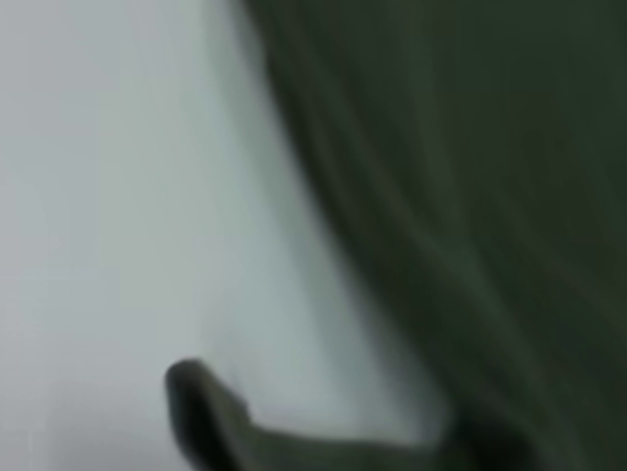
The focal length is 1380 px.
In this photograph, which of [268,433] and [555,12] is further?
[555,12]

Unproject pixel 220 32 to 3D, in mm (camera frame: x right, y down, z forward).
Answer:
(-23, -51, 348)

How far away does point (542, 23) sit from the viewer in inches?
15.48

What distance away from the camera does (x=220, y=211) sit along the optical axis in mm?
318

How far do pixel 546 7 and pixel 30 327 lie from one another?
19.0 centimetres

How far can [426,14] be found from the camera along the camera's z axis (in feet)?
1.236

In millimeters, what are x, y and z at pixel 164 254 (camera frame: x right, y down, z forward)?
(-33, 4, 306)

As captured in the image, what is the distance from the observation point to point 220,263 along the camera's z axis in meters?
0.310

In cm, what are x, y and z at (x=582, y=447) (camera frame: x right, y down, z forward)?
(6.1, 4.8, 31.1)

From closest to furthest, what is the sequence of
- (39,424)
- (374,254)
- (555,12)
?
(39,424) < (374,254) < (555,12)

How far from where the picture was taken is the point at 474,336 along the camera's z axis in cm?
31.6

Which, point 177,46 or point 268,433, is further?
point 177,46

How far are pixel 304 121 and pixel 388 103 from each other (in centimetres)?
2.7

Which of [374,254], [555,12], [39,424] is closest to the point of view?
[39,424]

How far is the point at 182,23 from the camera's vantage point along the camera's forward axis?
1.131 feet

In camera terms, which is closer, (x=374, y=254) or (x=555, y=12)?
(x=374, y=254)

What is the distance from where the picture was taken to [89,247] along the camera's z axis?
0.300 meters

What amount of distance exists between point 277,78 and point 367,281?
0.060 metres

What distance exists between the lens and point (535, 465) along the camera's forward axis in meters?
0.299

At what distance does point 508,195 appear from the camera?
35.0 cm

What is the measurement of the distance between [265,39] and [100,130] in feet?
0.180

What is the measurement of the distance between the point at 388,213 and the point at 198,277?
51mm
